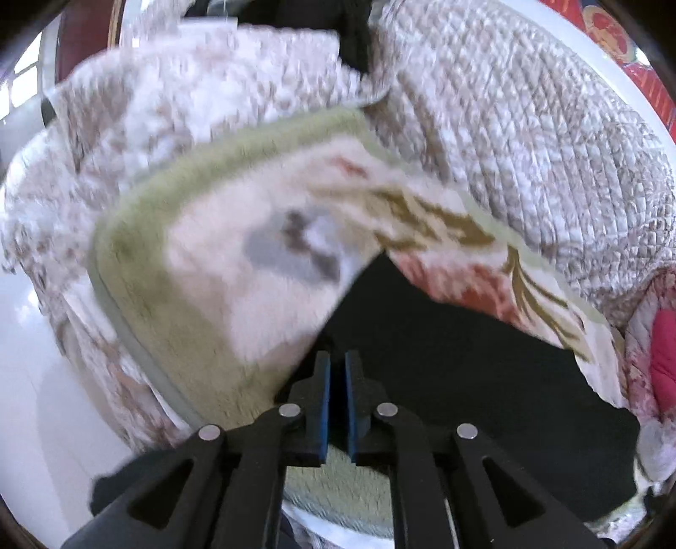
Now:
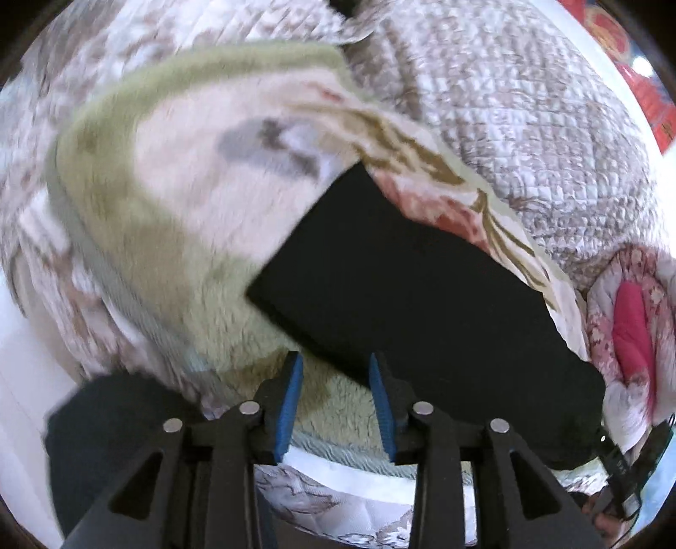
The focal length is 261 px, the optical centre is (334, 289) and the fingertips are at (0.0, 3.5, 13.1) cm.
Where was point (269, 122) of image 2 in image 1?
[293, 215]
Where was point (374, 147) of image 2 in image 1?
[396, 227]
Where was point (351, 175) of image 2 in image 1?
[374, 268]
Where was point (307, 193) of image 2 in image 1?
[329, 299]
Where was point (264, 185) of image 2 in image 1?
[288, 292]
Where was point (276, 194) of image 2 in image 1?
[299, 303]
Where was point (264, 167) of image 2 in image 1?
[288, 272]
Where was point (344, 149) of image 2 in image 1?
[365, 239]
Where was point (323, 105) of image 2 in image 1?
[345, 186]
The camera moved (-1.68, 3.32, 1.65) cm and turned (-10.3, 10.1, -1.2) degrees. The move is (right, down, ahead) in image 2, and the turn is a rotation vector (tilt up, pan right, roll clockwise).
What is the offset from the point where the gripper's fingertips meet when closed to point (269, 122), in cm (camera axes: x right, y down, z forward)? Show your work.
Match in image 1: (293, 215)
Lens distortion: too large to triangulate
Depth by eye ≈ 17.4 cm
Right of the camera ≈ -5.2 cm
Down from the camera ≈ -13.4 cm
From the fingertips = (right, down, depth) − fingertips = (-5.2, -13.4, 17.4) − (0.0, 3.5, 13.1) = (-5.2, -16.9, 4.3) cm
Between the fingers? no
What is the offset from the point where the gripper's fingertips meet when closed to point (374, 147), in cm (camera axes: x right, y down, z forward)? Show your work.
Match in image 1: (396, 227)
Lens distortion: too large to triangulate
Depth by eye ≈ 22.6 cm
Right of the camera ≈ 3.9 cm
Down from the camera ≈ -13.9 cm
From the fingertips = (right, down, depth) − fingertips = (3.9, -13.9, 22.6) − (0.0, 3.5, 13.1) = (3.9, -17.4, 9.5) cm
Between the fingers? no
